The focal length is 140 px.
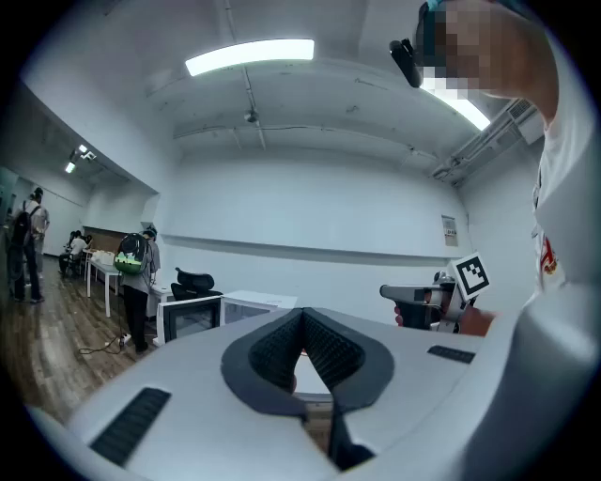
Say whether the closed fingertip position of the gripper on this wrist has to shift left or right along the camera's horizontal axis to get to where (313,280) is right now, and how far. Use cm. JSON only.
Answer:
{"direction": "right", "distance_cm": 16.1}

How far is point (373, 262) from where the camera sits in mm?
1839

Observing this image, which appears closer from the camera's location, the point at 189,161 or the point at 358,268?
the point at 358,268

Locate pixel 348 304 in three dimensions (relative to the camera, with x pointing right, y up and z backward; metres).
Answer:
(0.642, -0.865, -1.722)

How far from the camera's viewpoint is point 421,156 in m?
1.752

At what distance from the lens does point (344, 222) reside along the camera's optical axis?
181.1cm

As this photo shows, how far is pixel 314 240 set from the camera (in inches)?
69.43

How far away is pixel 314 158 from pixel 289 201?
33.52 inches

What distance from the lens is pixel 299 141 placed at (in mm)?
1967

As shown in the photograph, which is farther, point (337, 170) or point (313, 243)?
point (337, 170)

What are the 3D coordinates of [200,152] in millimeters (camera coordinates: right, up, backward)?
(-1886, 1648, -2110)

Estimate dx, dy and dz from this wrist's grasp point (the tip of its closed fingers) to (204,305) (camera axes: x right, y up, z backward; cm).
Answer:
(-48.3, -27.6, -47.7)

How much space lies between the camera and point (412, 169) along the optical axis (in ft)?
6.637

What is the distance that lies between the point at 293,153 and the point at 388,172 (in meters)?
1.583

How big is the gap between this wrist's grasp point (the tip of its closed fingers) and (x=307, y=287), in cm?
176.9

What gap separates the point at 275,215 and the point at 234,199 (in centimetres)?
67.9

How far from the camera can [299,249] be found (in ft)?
6.219

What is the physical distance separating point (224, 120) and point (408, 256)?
3.447 metres

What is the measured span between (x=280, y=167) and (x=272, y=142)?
0.510 metres

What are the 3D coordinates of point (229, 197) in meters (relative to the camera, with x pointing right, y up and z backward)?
(-1.030, 0.611, -1.905)

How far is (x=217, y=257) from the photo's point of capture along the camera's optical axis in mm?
1873

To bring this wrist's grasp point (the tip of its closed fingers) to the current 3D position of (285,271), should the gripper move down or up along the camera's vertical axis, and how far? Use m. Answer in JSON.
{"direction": "down", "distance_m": 0.375}

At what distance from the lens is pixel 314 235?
1.776m

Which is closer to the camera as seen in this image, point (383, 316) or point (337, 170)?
point (383, 316)

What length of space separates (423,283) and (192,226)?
3627 mm
